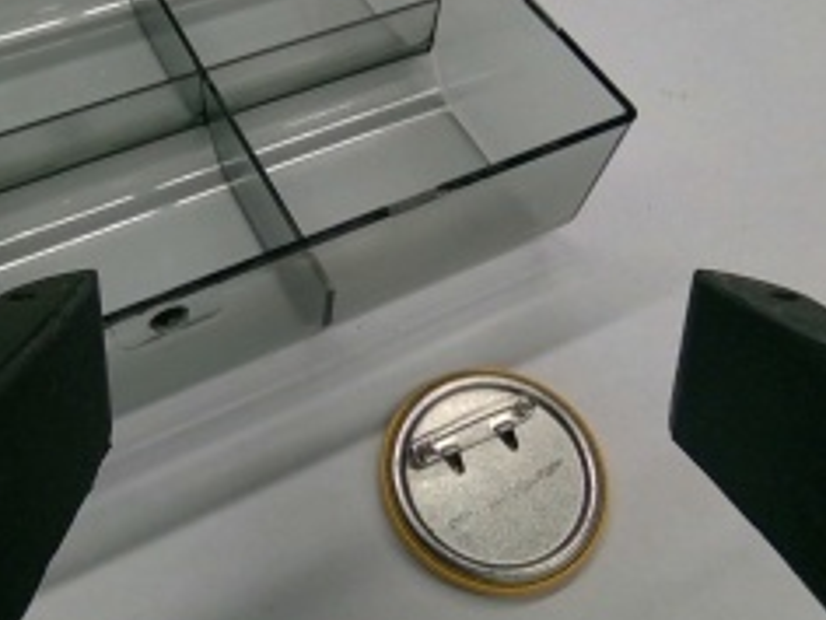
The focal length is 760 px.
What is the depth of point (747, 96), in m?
0.203
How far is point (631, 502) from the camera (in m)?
0.146
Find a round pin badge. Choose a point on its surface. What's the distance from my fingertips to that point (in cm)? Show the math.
Where the fingertips would meet: pixel (412, 352), depth: about 11.2 cm
Round pin badge: pixel (488, 460), depth: about 14.7 cm
Forward = object depth - fingertip depth = 14.7 - 11.2 = 3.5 cm
Right of the fingertips: about 1.8 cm
Down from the fingertips: about 2.3 cm
Straight-line distance = sqrt(forward^2 + right^2 + down^2) = sqrt(3.5^2 + 1.8^2 + 2.3^2) = 4.6 cm
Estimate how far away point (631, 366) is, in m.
0.161
